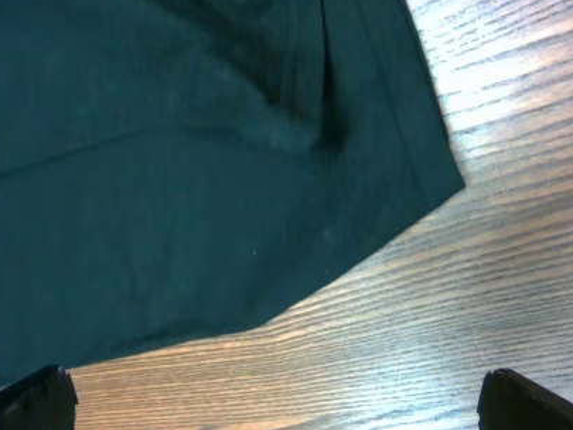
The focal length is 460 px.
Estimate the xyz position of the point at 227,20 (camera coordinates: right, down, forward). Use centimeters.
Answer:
(-3.2, -10.3, 24.4)

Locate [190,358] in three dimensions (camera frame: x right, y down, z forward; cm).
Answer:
(-6.2, 9.3, 29.2)

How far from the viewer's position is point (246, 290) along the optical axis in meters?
0.267

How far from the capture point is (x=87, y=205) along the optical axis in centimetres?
30.1

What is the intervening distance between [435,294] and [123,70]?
0.715 feet

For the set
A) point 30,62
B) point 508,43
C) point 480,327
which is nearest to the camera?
point 508,43

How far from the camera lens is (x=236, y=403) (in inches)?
11.21

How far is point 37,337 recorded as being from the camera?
1.104 ft

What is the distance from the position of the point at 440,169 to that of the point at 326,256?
0.241ft

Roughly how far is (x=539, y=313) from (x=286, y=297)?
12.7cm

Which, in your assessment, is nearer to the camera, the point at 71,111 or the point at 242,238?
the point at 242,238

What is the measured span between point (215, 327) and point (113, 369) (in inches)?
3.78

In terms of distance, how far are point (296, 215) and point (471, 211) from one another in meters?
0.088

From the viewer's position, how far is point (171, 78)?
25.5cm

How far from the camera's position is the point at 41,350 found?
337 millimetres

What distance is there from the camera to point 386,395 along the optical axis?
249mm

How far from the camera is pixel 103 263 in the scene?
0.303 metres

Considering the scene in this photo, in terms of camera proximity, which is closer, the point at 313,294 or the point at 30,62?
the point at 313,294

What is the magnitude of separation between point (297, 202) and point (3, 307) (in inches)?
10.06

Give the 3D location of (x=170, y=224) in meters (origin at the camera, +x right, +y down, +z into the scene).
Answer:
(-0.071, 0.006, 0.280)

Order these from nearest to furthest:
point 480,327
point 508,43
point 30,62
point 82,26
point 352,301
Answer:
point 508,43
point 480,327
point 352,301
point 82,26
point 30,62

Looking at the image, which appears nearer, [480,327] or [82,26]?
[480,327]

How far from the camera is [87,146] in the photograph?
29.4 cm
